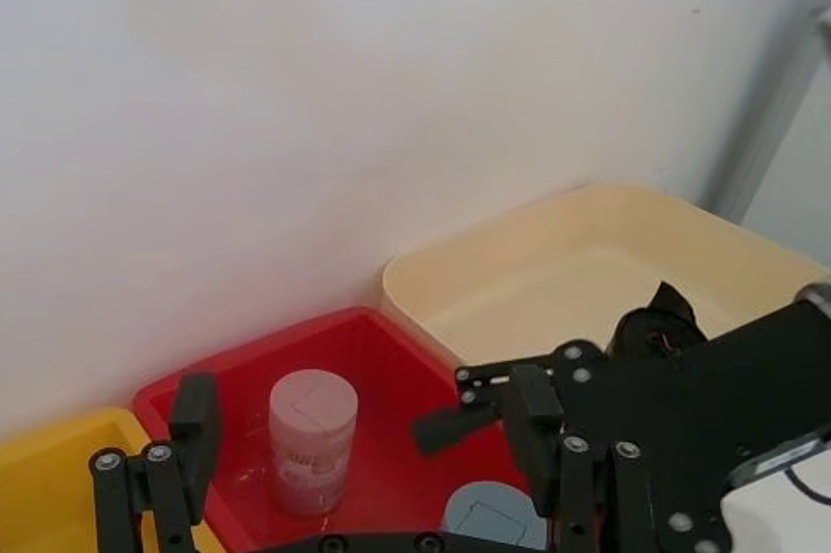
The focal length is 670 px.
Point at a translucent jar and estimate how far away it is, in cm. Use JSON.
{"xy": [314, 436], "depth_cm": 36.7}
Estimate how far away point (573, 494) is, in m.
0.14
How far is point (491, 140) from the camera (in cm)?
52.5
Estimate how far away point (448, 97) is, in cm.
46.4
